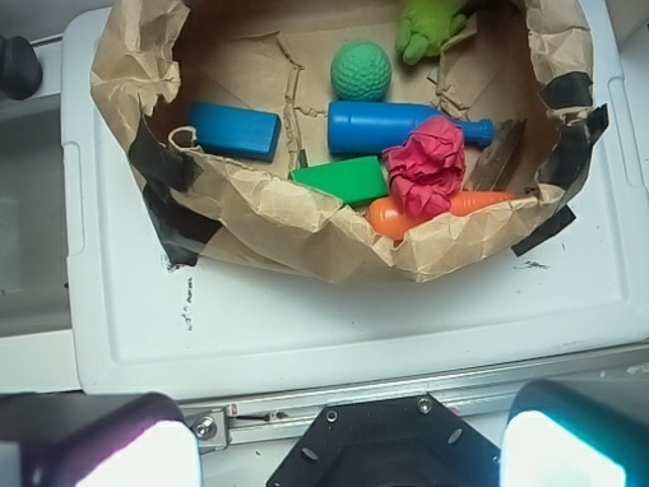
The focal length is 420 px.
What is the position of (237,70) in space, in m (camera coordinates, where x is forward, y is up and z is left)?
(0.300, 0.121, 0.061)

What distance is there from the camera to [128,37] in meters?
0.204

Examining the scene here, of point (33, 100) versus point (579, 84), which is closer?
point (579, 84)

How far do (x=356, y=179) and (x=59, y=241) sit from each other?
0.221 metres

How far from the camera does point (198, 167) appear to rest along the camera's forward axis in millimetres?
191

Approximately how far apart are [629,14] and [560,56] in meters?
0.139

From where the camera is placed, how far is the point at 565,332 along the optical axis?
0.860 feet

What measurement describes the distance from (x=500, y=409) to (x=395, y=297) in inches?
3.87

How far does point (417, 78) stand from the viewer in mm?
296

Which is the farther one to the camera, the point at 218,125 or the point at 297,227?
the point at 218,125

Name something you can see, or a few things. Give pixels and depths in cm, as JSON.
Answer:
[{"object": "red paper", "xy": [427, 165], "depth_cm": 23.7}]

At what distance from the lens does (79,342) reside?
0.277m

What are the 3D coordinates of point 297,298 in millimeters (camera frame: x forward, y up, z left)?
(274, -36, 18)

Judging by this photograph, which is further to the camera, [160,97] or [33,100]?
[33,100]

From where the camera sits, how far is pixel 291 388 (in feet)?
0.872

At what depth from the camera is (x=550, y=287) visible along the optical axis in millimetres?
267

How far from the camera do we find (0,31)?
31.1cm

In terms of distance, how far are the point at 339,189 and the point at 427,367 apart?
0.416 feet
